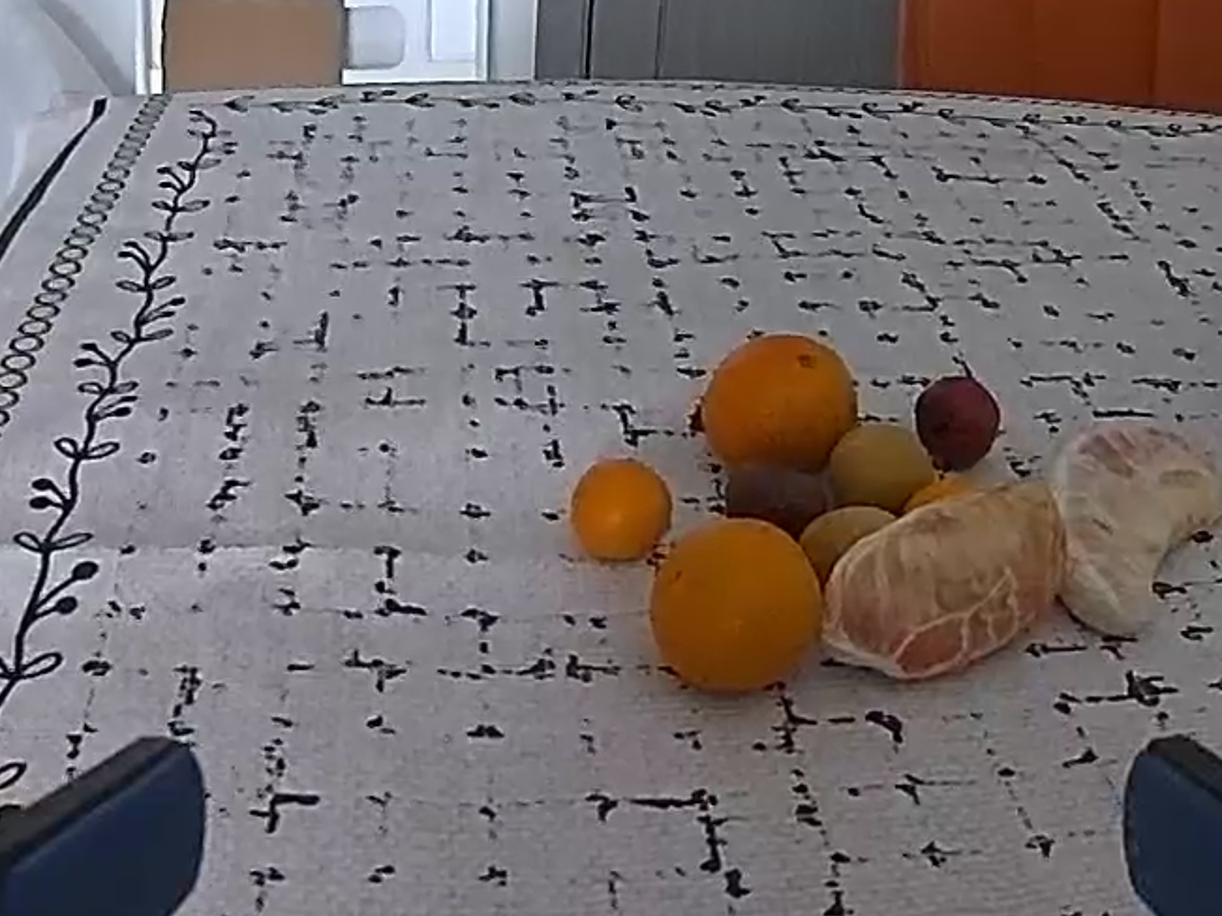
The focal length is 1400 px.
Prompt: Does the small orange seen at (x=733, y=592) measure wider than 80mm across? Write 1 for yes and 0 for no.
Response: 0

